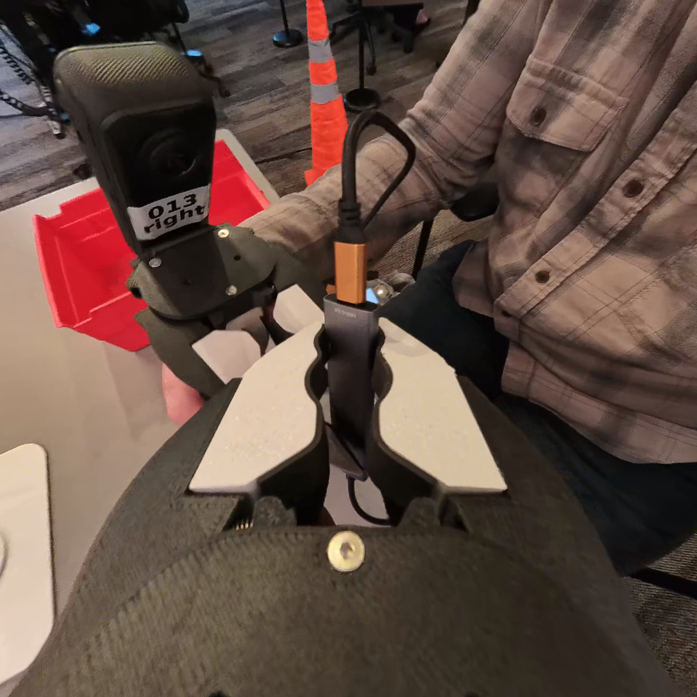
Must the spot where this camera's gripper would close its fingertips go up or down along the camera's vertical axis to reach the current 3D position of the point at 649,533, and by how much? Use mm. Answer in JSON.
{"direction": "down", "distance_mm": 221}

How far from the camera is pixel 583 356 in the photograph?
30.5 cm

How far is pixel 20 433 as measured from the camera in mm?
375

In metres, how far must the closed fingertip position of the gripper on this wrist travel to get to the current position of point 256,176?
0.56

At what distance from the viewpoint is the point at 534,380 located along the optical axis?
371 millimetres

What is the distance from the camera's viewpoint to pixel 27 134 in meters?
1.97

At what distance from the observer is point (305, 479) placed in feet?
0.23

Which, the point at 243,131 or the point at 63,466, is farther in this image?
the point at 243,131

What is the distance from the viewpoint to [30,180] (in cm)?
174.8

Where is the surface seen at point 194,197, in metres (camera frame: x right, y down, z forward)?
(-0.076, -0.075, 0.144)

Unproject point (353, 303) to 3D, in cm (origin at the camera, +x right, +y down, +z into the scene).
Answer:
(0.2, -1.6, 10.4)

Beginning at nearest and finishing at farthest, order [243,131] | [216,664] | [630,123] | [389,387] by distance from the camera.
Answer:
1. [216,664]
2. [389,387]
3. [630,123]
4. [243,131]

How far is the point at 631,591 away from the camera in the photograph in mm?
812

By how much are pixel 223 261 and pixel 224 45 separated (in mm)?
3439

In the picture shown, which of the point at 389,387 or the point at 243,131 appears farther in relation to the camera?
the point at 243,131

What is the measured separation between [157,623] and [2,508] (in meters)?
0.49

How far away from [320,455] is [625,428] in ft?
1.31

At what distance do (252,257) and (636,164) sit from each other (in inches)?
11.34

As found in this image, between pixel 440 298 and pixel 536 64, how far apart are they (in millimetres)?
271

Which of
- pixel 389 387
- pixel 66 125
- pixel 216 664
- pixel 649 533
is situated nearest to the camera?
pixel 216 664

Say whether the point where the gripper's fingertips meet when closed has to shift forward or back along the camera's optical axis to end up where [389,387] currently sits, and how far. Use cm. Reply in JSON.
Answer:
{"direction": "back", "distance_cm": 5.3}

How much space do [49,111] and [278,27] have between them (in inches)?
74.46

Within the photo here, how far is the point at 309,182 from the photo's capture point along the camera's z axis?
153.5cm

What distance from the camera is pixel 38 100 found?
2163 millimetres

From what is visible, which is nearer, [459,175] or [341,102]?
[459,175]

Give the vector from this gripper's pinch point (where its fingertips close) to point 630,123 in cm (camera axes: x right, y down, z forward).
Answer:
(21.3, -15.9, 7.9)

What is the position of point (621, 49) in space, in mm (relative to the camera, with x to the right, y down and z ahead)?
(196, -215, 210)
